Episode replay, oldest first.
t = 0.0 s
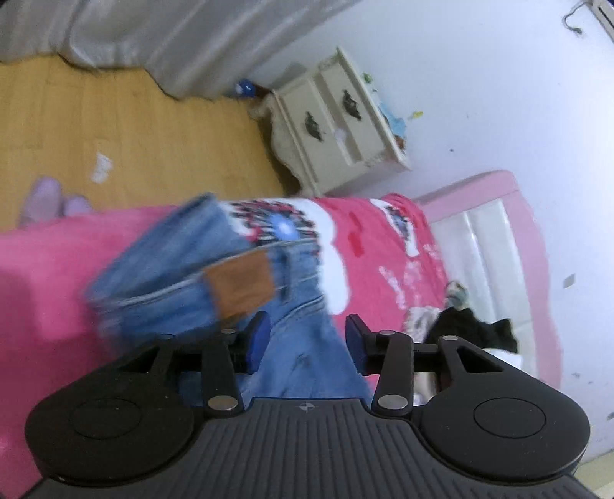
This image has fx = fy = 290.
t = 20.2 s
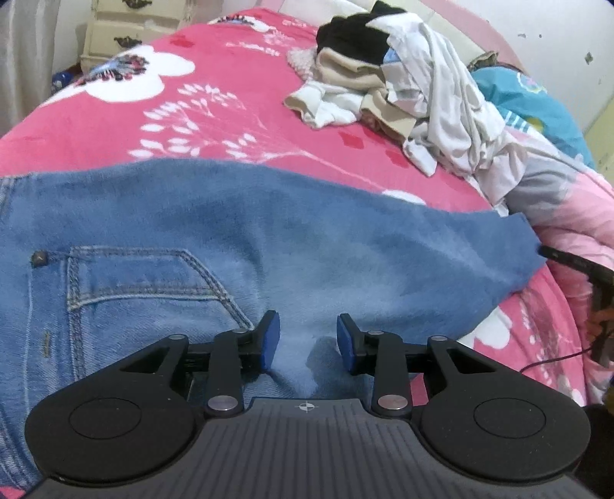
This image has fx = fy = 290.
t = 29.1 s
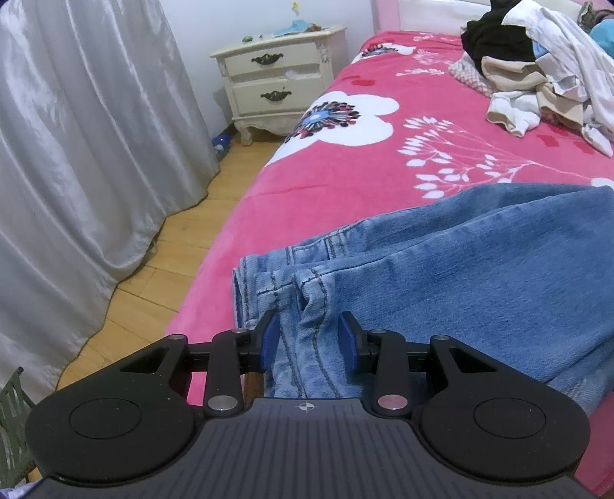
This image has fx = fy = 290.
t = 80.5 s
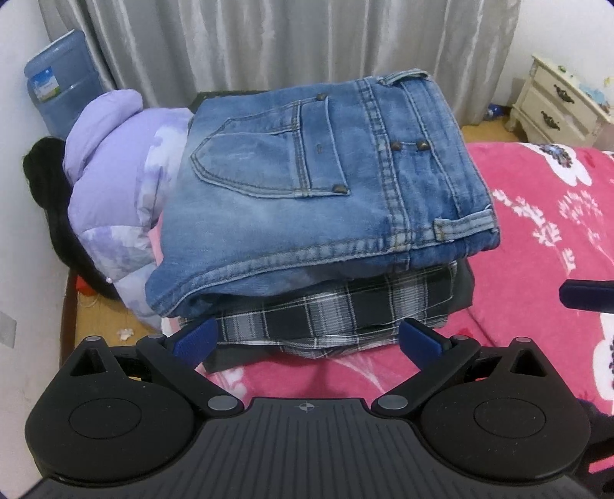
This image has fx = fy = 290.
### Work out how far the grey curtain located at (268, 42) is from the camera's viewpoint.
Around 114.7 centimeters.

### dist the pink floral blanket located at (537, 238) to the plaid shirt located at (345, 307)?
Around 34.3 centimeters.

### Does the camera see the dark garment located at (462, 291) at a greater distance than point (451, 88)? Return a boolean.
False

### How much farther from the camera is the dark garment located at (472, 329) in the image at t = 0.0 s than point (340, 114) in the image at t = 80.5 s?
33.7 centimeters.

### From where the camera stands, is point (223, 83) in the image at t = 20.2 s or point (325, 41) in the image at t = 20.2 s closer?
Point (223, 83) in the image at t = 20.2 s.

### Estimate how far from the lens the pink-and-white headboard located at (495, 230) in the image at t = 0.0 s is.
Around 111.3 centimeters.

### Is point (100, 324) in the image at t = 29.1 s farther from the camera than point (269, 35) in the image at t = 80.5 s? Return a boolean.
False

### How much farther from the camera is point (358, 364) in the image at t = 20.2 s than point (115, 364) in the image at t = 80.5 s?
2.8 centimeters.

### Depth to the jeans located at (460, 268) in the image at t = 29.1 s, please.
Around 14.2 centimeters.

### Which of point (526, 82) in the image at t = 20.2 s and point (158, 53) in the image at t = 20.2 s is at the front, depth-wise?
Point (158, 53) in the image at t = 20.2 s.

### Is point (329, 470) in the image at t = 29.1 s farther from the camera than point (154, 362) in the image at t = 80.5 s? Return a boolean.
False

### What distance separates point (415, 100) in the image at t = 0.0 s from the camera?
Around 121.0 centimeters.

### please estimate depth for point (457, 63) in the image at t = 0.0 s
Around 102.4 centimeters.

